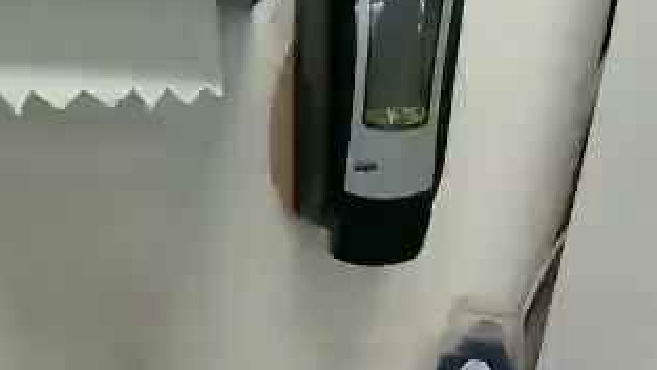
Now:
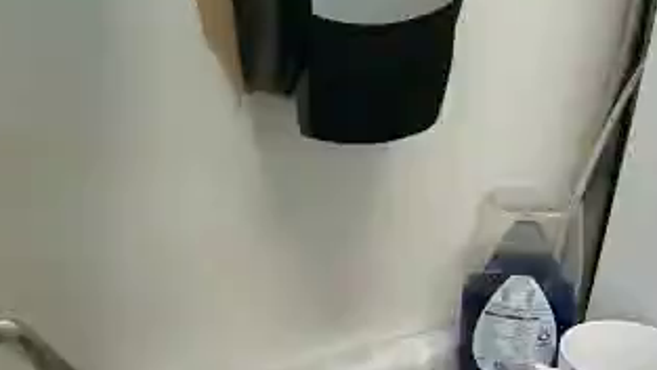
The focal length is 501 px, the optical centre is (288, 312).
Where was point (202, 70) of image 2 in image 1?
[268, 202]
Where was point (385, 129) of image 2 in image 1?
[384, 257]
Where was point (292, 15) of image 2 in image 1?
[332, 188]
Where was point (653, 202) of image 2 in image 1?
[572, 319]
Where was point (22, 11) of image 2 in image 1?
[163, 160]
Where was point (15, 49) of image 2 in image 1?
[154, 181]
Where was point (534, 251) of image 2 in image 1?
[491, 341]
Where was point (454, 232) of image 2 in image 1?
[433, 323]
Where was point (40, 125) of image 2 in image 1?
[159, 227]
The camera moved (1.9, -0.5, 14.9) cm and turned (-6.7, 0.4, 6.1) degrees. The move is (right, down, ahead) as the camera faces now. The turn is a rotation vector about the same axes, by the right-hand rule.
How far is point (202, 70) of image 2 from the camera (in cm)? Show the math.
Match in image 1: (268, 202)
Lens distortion: small
Corrected for the turn = (268, 202) rotated by (6.7, -0.4, -6.1) degrees = (249, 142)
Shift in y = 142 − 70 = 72 px
Pixels from centre = 142 − 312 = -170 px
Depth = (focal length × move down − pixels from centre × move ahead) ÷ shift = (501 × (-0.5) − (-170) × 14.9) ÷ 72 = (-250.5 − (-2533)) ÷ 72 = 2282.5 ÷ 72 = 31.7 cm
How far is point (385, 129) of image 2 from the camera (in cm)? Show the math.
Match in image 1: (384, 257)
Lens distortion: small
Corrected for the turn = (384, 257) rotated by (6.7, -0.4, -6.1) degrees = (373, 187)
Shift in y = 187 − 129 = 58 px
Pixels from centre = 187 − 312 = -125 px
Depth = (focal length × move down − pixels from centre × move ahead) ÷ shift = (501 × (-0.5) − (-125) × 14.9) ÷ 58 = (-250.5 − (-1862.5)) ÷ 58 = 1612 ÷ 58 = 27.8 cm
